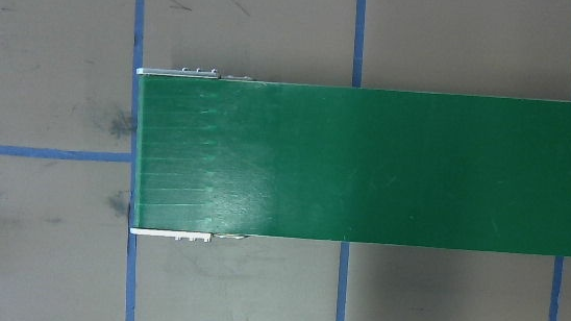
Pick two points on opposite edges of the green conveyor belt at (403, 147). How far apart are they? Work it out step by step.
Actual size ≈ 14.6 cm
Edge pixels: (398, 244), (407, 92)
Apparent size = √((407 - 398)² + (244 - 92)²) = 152 px
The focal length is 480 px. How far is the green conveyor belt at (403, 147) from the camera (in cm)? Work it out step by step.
Distance from the camera = focal length × actual size / apparent size = 480 × 14.6 / 152 = 46.1 cm
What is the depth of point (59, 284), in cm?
55.3
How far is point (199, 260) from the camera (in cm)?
54.8
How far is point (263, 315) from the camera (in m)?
0.551
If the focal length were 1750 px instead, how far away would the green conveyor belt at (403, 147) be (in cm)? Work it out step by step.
Distance from the camera = focal length × actual size / apparent size = 1750 × 14.6 / 152 = 168.1 cm
